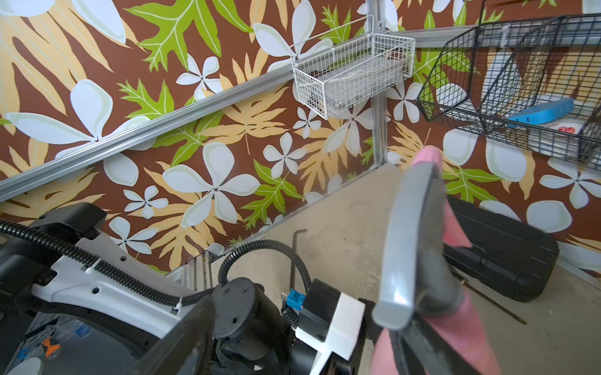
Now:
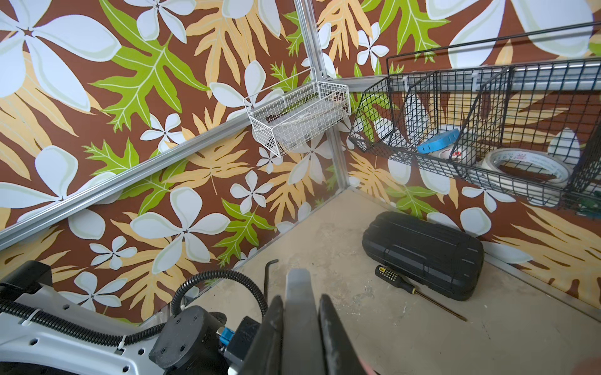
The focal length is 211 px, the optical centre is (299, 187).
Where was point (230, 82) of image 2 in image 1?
[276, 25]
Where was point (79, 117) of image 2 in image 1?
[115, 49]
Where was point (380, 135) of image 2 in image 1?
[443, 105]
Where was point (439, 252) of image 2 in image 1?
[502, 245]
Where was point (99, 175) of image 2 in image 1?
[133, 118]
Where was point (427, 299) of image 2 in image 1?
[477, 294]
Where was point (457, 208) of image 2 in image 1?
[527, 199]
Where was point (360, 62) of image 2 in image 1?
[436, 9]
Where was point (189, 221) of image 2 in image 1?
[220, 179]
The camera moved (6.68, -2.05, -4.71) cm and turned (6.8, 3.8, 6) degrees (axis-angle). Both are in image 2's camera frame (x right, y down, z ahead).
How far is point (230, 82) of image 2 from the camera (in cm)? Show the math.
Match in image 1: (276, 25)
Lens distortion: small, but non-square pixels can throw off triangulation
Depth by eye ≈ 59.2 cm
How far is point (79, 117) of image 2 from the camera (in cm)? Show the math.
Match in image 1: (115, 49)
Lens distortion: small, but non-square pixels can throw off triangulation
Depth by eye ≈ 45.9 cm
